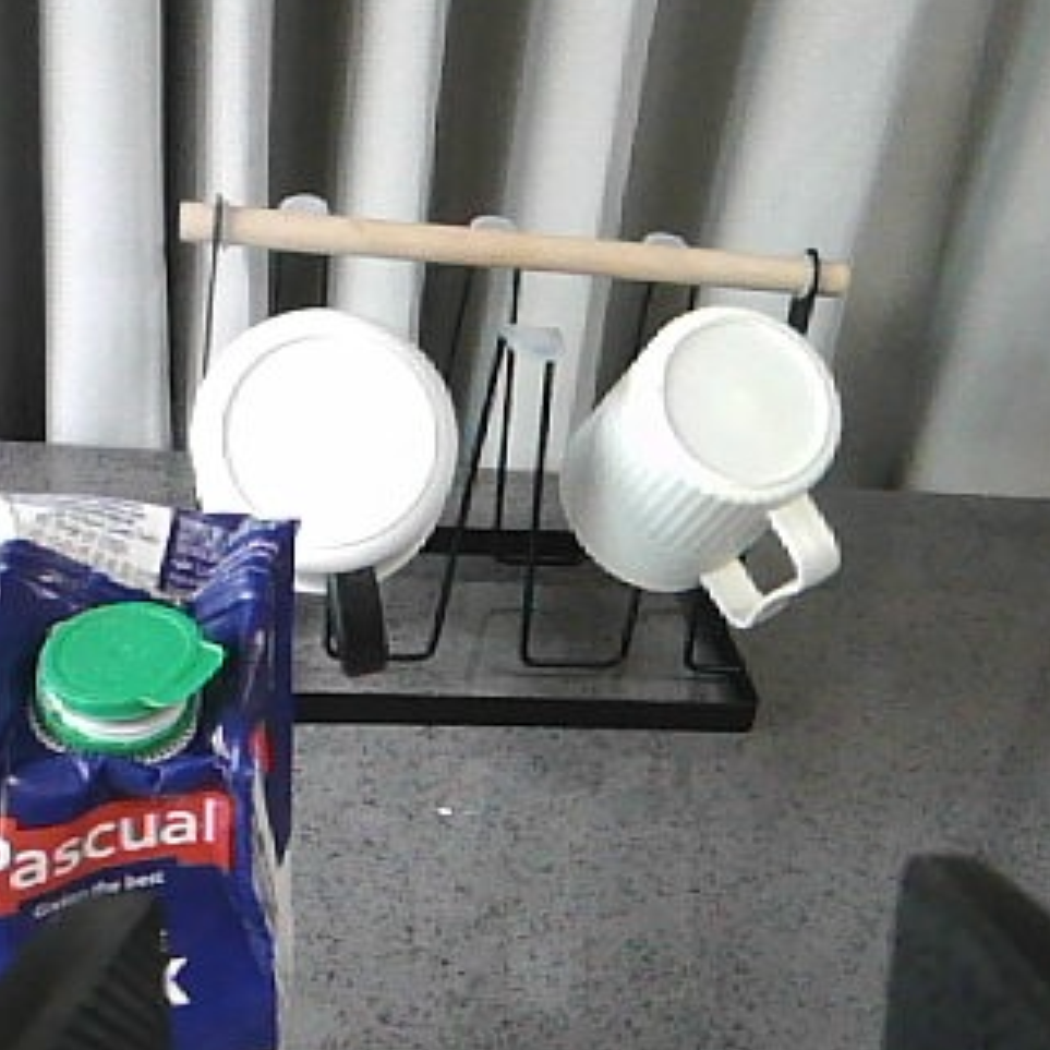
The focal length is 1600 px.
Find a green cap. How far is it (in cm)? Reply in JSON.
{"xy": [122, 665], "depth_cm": 30.7}
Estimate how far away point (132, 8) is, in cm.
65.5
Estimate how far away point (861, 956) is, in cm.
55.1
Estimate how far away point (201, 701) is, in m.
0.316
